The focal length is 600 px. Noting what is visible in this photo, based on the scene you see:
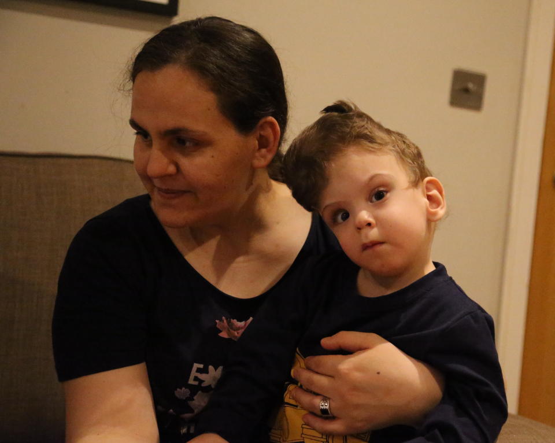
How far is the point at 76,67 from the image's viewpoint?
157 centimetres

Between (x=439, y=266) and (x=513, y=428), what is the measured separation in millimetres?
457

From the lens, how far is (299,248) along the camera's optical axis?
3.96ft

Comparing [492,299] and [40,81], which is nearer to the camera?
[40,81]

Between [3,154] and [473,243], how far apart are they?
1.54 metres

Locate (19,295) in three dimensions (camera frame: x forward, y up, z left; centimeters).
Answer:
(127, -16, 54)

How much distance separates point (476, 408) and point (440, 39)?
1.45m

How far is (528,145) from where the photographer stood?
214cm

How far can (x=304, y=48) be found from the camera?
183cm

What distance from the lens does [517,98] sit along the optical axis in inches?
83.8

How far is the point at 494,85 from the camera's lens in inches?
82.4

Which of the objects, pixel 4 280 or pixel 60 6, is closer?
pixel 4 280

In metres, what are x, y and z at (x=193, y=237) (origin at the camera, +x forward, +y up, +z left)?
(1.15, -0.03, 0.16)

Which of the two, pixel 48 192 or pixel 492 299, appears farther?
pixel 492 299

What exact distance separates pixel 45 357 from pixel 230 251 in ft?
1.54

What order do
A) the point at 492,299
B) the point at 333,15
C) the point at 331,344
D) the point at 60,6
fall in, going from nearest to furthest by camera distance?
the point at 331,344, the point at 60,6, the point at 333,15, the point at 492,299

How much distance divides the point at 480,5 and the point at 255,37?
128cm

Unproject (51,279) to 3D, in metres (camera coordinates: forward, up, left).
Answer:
(1.31, -0.13, 0.49)

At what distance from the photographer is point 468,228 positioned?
6.95ft

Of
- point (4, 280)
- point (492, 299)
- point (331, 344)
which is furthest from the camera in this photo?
point (492, 299)

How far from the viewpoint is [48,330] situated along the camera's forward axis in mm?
1286

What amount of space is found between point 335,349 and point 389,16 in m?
1.30

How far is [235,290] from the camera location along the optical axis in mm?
1134
